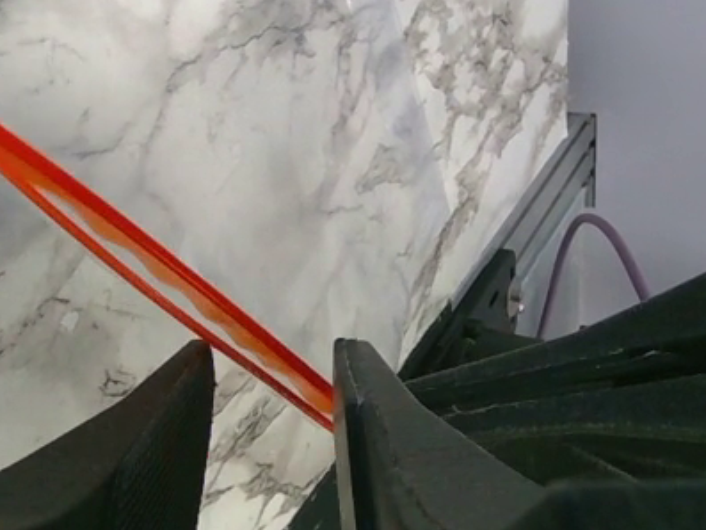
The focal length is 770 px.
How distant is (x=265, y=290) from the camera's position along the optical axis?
284 mm

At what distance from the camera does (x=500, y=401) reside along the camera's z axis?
0.158 m

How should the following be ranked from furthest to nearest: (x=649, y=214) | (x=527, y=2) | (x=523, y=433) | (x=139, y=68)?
(x=649, y=214)
(x=527, y=2)
(x=139, y=68)
(x=523, y=433)

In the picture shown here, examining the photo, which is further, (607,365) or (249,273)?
(249,273)

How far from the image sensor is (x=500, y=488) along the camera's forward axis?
0.078 m

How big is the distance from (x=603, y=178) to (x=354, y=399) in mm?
628

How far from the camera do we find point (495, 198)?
500 mm

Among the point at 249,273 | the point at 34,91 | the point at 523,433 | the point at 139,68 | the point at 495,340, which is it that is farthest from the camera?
the point at 495,340

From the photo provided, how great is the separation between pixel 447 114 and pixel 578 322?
0.413 metres

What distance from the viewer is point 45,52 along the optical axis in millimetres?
182

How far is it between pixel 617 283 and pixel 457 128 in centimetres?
37.4

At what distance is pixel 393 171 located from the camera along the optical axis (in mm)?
363

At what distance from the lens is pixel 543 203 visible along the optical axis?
1.954 ft

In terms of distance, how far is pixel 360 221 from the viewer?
0.341 m

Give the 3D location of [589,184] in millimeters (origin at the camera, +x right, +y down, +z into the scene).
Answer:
(207, -72, 691)

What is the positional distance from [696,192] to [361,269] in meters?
0.420

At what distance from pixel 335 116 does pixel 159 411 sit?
222mm

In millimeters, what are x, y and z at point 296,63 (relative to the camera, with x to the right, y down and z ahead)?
(-21, -73, 278)

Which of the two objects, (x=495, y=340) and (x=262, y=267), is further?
(x=495, y=340)

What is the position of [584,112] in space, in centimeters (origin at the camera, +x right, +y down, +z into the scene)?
(19.6, -13.0, 66.6)

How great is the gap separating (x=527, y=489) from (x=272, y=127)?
21.0 centimetres

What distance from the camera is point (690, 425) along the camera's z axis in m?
0.141

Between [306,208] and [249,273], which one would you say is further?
[306,208]
